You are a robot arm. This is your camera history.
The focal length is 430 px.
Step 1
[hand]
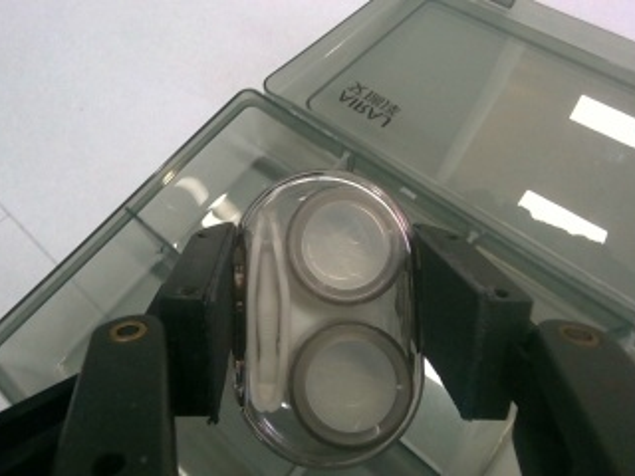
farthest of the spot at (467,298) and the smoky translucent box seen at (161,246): the smoky translucent box seen at (161,246)
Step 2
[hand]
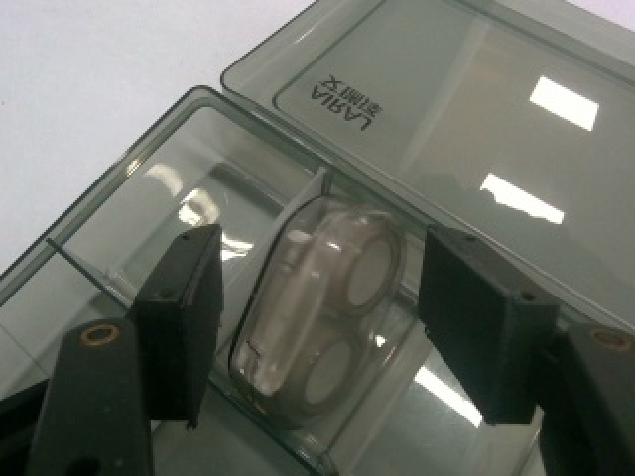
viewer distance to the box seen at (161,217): 159mm
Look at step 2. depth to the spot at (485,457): 135mm
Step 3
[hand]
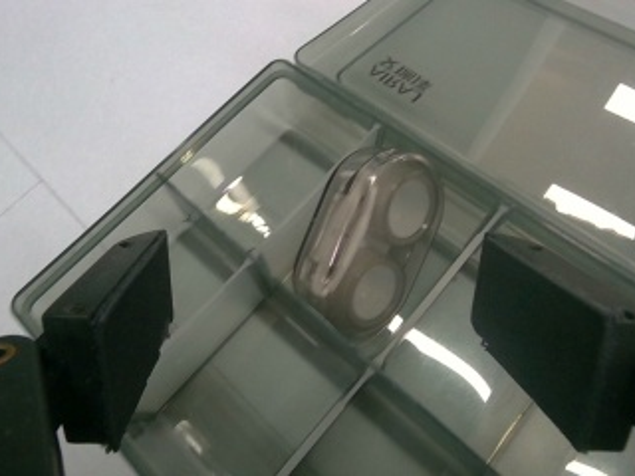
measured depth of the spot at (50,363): 64mm
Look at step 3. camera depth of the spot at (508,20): 216mm
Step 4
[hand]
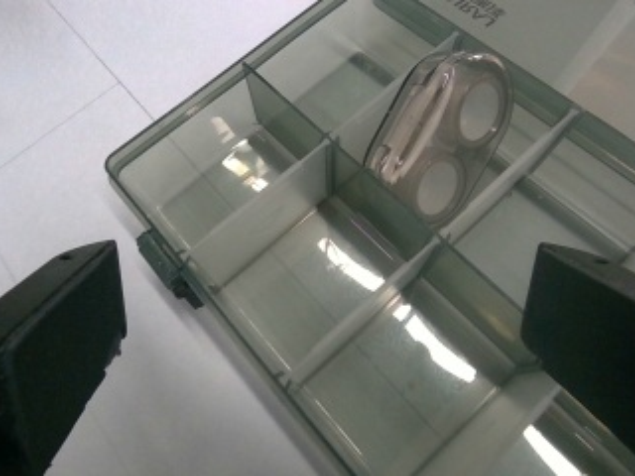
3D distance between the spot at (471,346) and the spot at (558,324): 73mm
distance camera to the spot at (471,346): 158mm
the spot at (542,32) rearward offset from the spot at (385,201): 61mm
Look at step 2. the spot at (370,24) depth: 193mm
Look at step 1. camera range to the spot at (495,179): 191mm
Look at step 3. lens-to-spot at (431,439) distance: 148mm
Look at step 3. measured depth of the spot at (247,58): 218mm
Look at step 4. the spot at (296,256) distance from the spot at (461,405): 79mm
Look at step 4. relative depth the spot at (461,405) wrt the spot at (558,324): 63mm
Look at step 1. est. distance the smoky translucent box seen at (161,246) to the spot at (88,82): 110mm
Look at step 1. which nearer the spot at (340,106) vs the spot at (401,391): the spot at (401,391)
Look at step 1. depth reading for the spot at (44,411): 59mm
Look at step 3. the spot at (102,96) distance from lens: 213mm
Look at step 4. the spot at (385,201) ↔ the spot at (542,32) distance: 131mm
